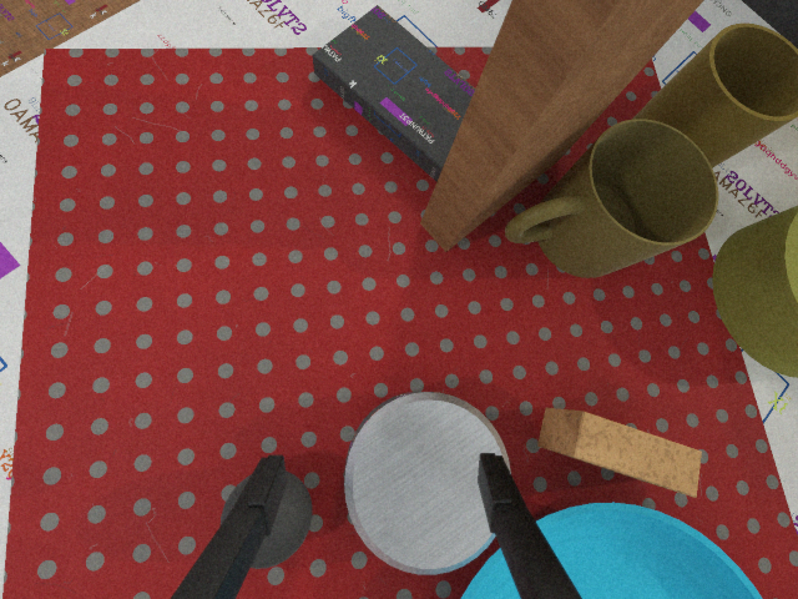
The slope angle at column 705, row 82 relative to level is 90 deg.
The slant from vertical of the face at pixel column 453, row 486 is 90 deg.
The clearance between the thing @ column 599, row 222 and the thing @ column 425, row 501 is 3.8 inches.
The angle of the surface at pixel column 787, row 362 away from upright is 0 deg.
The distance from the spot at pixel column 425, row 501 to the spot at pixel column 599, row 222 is 6.6 inches.
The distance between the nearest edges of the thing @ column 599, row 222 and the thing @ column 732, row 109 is 0.6 inches.
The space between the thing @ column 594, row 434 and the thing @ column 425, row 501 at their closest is 1.2 inches.
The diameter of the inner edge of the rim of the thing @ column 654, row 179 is 2.8 inches.
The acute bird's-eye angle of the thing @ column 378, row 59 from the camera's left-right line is 42 deg.
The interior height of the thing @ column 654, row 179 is 2.3 inches.
